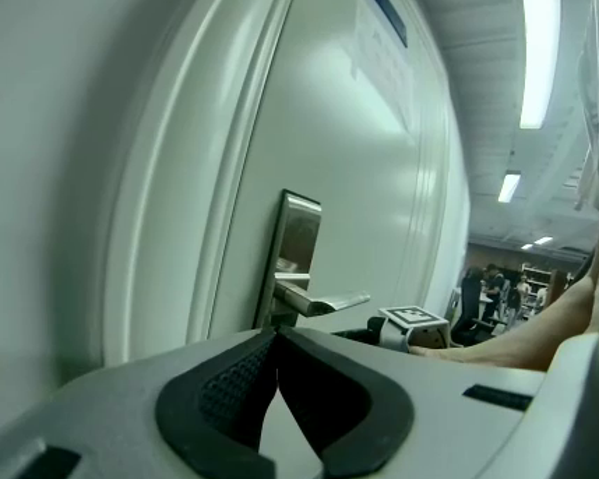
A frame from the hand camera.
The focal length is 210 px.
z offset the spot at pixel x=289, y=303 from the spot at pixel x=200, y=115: 114 mm
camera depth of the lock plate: 269 mm
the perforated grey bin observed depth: not in view
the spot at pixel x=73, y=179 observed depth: 95 mm
